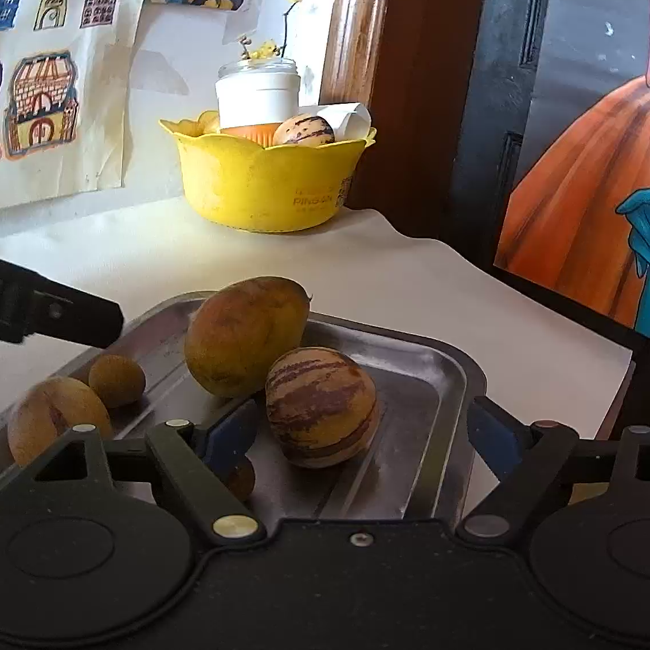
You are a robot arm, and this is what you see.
<question>Is the width of the brown fruit @ x=323, y=410 larger than 0.02 m?</question>
<answer>Yep.</answer>
<question>Is the yellow bowl @ x=243, y=185 at a larger or smaller distance from the camera than the brown fruit @ x=323, y=410? Say farther or closer.</question>
<answer>farther</answer>
<question>Starting from the yellow bowl @ x=243, y=185, which way in the image do you go to reach the brown fruit @ x=323, y=410: up or down?</question>
<answer>down</answer>
<question>In the photo, is the metal tray @ x=415, y=467 right or left of the yellow bowl @ x=243, y=185?</question>
<answer>right</answer>
<question>Against the metal tray @ x=415, y=467 as a reference, what is the depth of the yellow bowl @ x=243, y=185 relative to the camera? Answer farther or closer.</question>
<answer>farther</answer>
<question>Up or down in the image: which way must the metal tray @ x=415, y=467 move to reach the yellow bowl @ x=243, y=185?</question>
<answer>up</answer>
